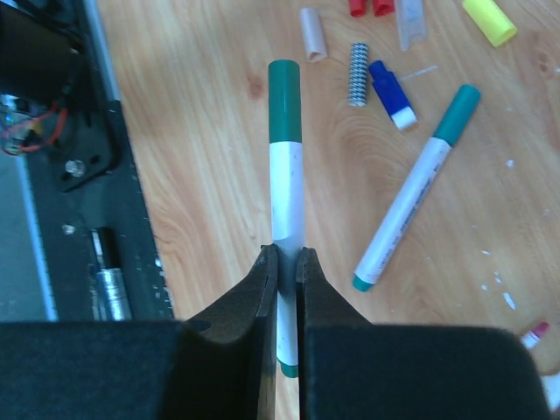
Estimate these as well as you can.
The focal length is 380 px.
Operator: Work out which of the spot at pixel <340, 198> and the spot at pixel <114, 143> is closer to the camera.
Robot: the spot at pixel <340, 198>
Operator: Which one's further back, the spot at pixel <324, 83> or the spot at pixel <549, 201>?
Robot: the spot at pixel <324, 83>
Operator: Taking depth into account, what's the distance between the spot at pixel <114, 143> and the spot at pixel <379, 273>? No need to be exact.
Robot: 0.23 metres
